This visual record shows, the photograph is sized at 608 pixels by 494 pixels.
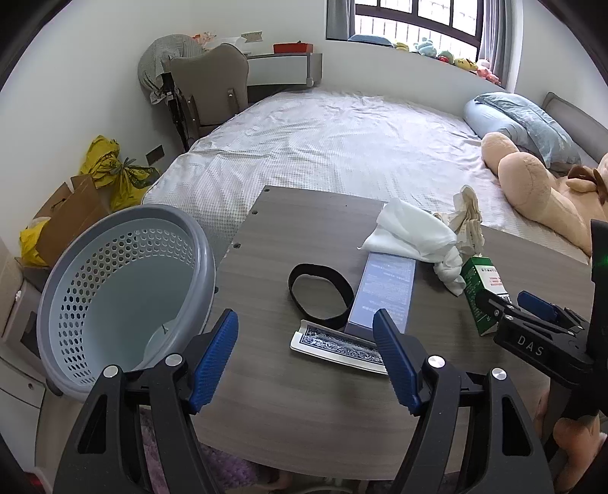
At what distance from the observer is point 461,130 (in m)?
0.94

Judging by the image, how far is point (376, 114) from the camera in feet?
2.88

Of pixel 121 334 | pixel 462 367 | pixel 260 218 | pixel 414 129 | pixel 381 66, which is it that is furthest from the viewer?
pixel 381 66

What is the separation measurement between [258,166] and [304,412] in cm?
51.8

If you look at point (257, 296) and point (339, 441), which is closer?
point (339, 441)

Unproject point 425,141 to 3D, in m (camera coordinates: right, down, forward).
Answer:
(0.452, -0.444, 0.712)

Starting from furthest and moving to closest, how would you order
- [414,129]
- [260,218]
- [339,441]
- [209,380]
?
[414,129]
[260,218]
[339,441]
[209,380]

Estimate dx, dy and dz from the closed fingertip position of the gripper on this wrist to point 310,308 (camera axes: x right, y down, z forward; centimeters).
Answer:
(0.5, 0.8, 7.0)

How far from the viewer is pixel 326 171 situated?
0.52 m

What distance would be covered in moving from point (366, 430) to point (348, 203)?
25.4cm

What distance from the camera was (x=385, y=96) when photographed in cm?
121.9

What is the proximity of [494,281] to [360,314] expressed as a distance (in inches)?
6.08

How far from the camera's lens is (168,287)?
1.141 ft

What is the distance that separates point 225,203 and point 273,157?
7.96 inches

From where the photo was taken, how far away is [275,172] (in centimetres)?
50.6

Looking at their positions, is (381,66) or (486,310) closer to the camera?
(486,310)

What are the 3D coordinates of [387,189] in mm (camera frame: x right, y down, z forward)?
(179, -153, 473)

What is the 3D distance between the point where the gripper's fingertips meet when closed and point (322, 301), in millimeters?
76

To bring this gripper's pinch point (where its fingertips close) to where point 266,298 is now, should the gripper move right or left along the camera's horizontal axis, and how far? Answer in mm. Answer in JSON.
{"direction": "left", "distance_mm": 34}

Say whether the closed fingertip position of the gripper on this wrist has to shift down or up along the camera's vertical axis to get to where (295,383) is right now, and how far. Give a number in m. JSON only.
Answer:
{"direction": "down", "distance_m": 0.059}

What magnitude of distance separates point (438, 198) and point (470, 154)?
523 mm

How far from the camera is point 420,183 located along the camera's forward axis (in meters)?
0.50

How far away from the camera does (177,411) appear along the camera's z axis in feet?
0.16

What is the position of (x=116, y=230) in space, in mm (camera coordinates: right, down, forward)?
(-277, -43, 259)

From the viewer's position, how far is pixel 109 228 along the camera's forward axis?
9.87 inches

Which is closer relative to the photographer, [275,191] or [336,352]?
[336,352]

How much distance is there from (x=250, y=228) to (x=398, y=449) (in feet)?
0.87
